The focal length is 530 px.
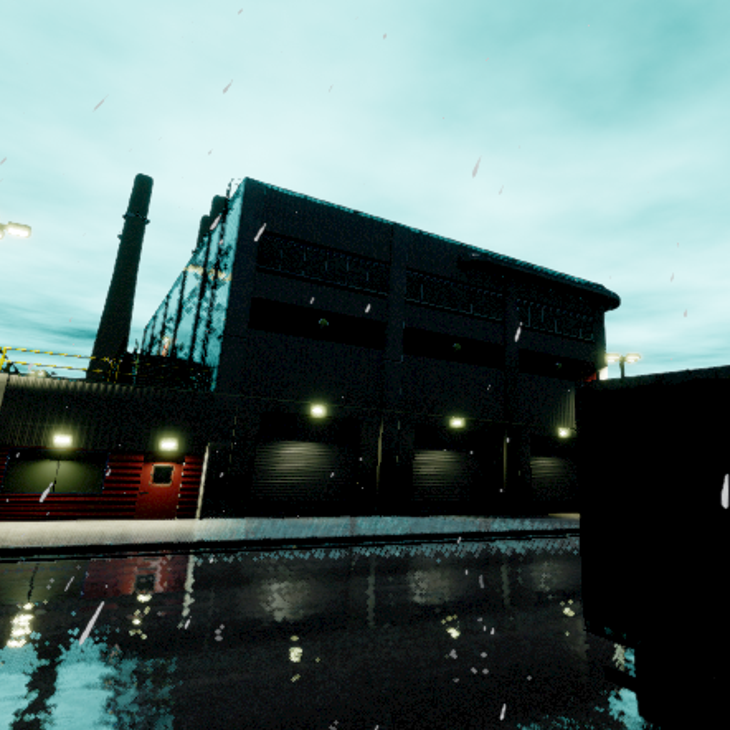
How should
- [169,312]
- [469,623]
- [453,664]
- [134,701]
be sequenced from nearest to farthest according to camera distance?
[134,701] < [453,664] < [469,623] < [169,312]

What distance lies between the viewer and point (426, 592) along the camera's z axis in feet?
42.4

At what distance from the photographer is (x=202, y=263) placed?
103 feet

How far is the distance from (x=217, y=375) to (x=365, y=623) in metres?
14.6

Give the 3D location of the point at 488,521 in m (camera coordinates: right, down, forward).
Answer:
(5.97, 7.32, 25.82)

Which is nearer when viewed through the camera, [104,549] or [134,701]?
[134,701]

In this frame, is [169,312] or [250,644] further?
[169,312]

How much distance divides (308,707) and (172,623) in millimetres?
4074

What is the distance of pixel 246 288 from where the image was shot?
23.8 m

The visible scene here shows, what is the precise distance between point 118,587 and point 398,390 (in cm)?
1642

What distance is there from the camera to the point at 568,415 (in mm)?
32493

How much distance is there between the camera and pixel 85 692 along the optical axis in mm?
7308

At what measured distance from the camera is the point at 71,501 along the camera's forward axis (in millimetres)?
20303

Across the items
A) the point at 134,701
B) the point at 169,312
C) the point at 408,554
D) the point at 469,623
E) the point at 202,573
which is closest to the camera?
the point at 134,701

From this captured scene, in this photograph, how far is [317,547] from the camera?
1809cm

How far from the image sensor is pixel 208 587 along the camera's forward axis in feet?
41.7

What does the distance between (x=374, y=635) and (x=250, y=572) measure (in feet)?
18.1

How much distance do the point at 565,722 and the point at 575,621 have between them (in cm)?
460

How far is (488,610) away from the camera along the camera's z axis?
11.6 meters

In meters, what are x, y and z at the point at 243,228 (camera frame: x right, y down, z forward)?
(-5.47, -6.30, 24.01)

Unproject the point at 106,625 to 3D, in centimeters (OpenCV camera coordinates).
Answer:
(-436, 437, 990)

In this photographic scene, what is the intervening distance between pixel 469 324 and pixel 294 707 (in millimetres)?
24611

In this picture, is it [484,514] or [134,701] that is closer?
[134,701]
